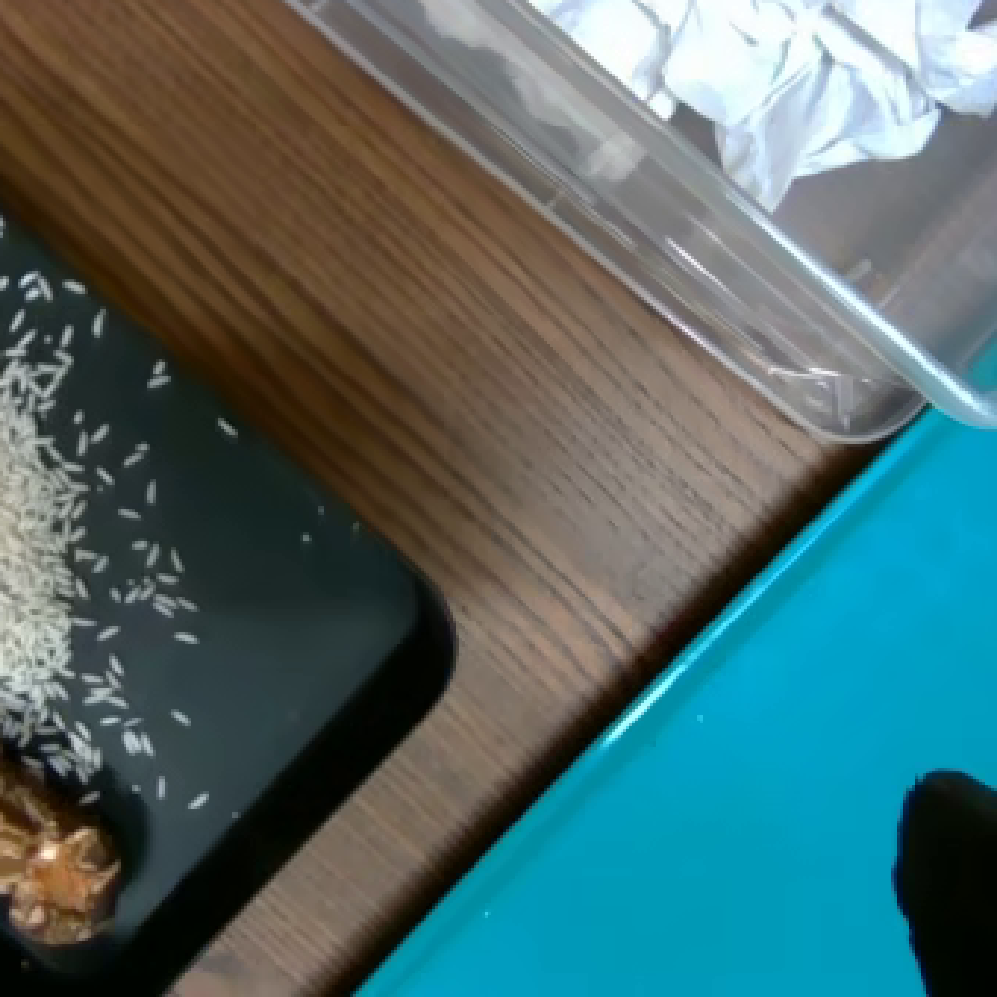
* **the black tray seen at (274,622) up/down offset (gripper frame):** 9.3 centimeters down
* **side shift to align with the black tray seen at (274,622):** 5.1 centimeters left
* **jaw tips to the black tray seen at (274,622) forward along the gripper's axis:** 16.5 centimeters
